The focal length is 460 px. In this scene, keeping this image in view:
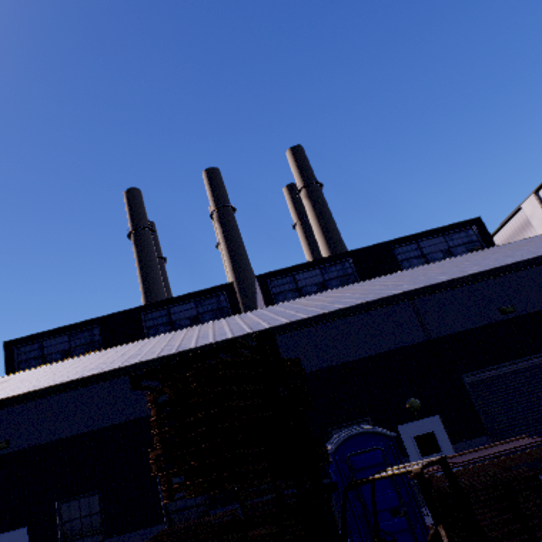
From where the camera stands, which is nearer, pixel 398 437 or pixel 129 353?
pixel 129 353

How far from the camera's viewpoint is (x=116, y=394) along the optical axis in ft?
52.2

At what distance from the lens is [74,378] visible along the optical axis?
10.3 m

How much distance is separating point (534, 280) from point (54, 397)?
1824cm

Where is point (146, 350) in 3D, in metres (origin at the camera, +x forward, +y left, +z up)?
(12.77, 3.66, -2.33)

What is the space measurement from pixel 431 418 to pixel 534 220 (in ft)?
33.2

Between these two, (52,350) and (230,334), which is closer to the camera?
(230,334)

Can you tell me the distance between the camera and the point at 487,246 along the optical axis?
22200 millimetres

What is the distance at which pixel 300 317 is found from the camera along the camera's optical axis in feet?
37.4

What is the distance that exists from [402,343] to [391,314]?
3.67ft

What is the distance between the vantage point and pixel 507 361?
667 inches

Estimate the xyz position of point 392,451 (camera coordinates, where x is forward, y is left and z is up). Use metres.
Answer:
(10.25, -2.59, -3.99)

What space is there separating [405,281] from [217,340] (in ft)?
19.7

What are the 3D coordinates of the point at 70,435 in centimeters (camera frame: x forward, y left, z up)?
(1526, 714, -589)

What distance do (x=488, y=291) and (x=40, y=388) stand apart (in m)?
15.6

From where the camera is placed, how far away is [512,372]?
17034 millimetres

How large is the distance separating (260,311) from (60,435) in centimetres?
834

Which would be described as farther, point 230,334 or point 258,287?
point 258,287

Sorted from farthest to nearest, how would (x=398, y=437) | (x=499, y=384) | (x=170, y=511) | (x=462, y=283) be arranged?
(x=499, y=384)
(x=398, y=437)
(x=170, y=511)
(x=462, y=283)

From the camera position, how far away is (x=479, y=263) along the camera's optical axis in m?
13.7

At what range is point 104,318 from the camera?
20157 millimetres

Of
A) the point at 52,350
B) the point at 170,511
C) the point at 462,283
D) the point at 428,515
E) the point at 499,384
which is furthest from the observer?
the point at 52,350

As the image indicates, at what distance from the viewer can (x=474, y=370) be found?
16775 millimetres
